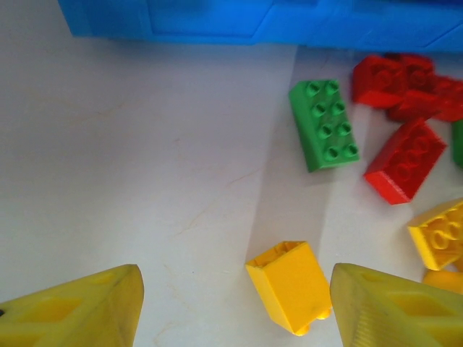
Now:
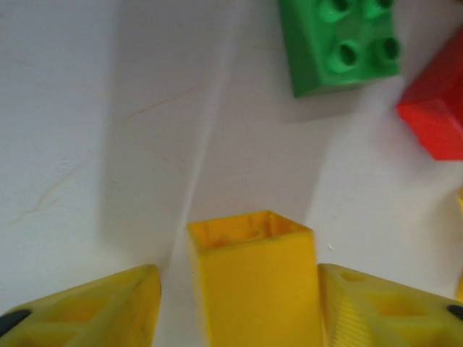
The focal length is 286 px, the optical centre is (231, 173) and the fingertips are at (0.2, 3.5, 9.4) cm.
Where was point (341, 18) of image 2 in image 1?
[328, 137]
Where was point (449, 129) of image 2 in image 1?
[392, 186]
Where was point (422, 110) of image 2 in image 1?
[377, 177]
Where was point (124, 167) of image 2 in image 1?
[228, 207]
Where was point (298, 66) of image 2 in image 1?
[309, 157]
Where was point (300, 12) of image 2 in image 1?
[309, 133]
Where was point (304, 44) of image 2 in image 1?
[312, 148]
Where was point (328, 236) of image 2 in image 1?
[335, 249]
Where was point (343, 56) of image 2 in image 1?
[331, 153]
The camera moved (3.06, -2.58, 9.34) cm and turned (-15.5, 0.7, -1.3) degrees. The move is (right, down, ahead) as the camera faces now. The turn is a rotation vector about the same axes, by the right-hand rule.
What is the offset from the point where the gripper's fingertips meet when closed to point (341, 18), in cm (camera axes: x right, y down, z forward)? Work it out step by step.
Same point in image 1: (328, 137)
Lens distortion: small
Without the rotation = (328, 137) rotated by (15.5, -0.7, 1.3) degrees = (333, 56)
Shift in y = 56 - 18 = 38 px
Pixels from centre = 56 - 173 = -117 px
Depth = (focal length * move down - pixels from centre * move ahead) / shift = (286 * (-2.58) - (-117) * 9.34) / 38 = (-737.88 - (-1092.78)) / 38 = 354.9 / 38 = 9.3 cm
Right of the camera = (x - centre x) * depth / focal length = (341 - 231) * 9.3 / 286 = 3.6 cm
Down from the camera = (y - centre y) * depth / focal length = (18 - 173) * 9.3 / 286 = -5.0 cm
Offset = (right, down, depth) - fingertips = (3.6, -5.0, 9.3) - (0.2, 3.5, 9.4) = (3.4, -8.5, -0.1) cm
Is that point where the fingertips would close? no
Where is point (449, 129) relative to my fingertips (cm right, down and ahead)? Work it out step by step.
Same point in image 1: (392, 186)
Lens distortion: small
Without the rotation = (392, 186) rotated by (15.5, -0.7, 1.3) degrees = (392, 111)
Shift in x = 392 - 449 = -57 px
Pixels from centre = 392 - 231 = 161 px
Depth = (focal length * move right - pixels from centre * move ahead) / shift = (286 * 3.06 - 161 * 9.34) / (-57) = (875.16 - 1503.74) / (-57) = -628.58 / (-57) = 11.0 cm
Right of the camera = (x - centre x) * depth / focal length = (449 - 231) * 11.0 / 286 = 8.4 cm
Down from the camera = (y - centre y) * depth / focal length = (129 - 173) * 11.0 / 286 = -1.7 cm
Offset = (right, down, depth) - fingertips = (8.4, -1.7, 11.0) - (0.2, 3.5, 9.4) = (8.2, -5.2, 1.6) cm
Is that point where the fingertips would close? no
